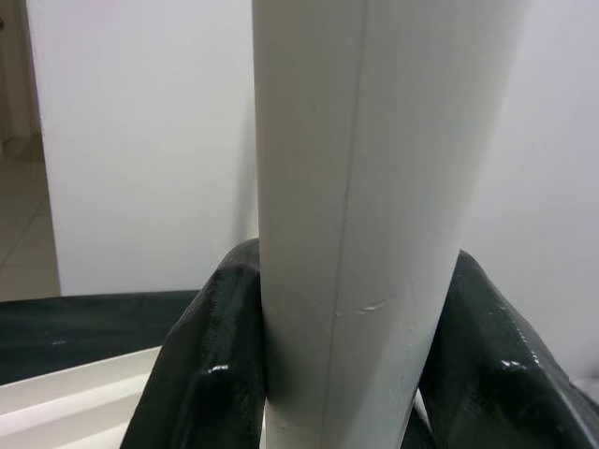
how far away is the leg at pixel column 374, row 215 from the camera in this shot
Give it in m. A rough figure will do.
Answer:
0.05 metres
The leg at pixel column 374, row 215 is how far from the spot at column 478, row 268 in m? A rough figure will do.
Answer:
0.03 metres
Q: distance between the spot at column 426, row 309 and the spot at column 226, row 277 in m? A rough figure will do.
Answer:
0.03 metres
